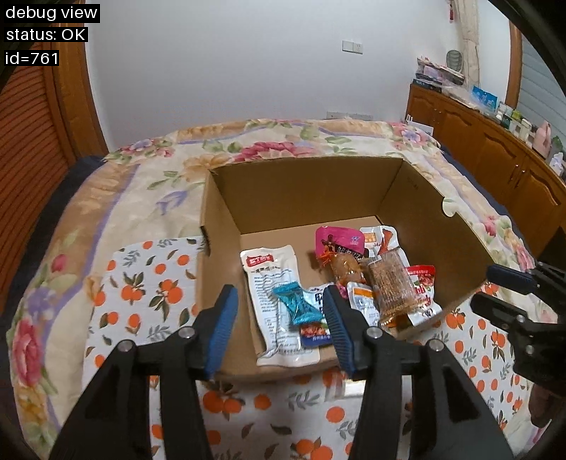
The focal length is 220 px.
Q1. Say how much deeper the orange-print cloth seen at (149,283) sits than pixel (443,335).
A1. about 60 millimeters

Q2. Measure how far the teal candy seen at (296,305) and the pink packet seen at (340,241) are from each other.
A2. about 116 millimeters

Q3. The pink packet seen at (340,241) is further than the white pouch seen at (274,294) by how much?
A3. about 40 millimeters

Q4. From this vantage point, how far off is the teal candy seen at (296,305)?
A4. about 235 millimeters

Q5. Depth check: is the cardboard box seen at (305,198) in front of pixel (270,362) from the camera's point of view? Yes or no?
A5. no

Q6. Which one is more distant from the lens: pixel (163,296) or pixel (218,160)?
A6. pixel (218,160)

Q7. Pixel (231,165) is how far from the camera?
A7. about 267 millimeters

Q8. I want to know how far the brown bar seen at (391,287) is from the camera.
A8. about 239 millimeters

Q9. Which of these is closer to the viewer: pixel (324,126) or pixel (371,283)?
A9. pixel (371,283)

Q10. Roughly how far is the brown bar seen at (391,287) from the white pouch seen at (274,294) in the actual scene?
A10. about 146 millimeters

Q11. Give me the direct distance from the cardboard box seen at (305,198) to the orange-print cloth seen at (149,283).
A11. about 275 millimeters

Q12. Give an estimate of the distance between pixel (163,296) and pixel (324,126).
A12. about 785 millimeters

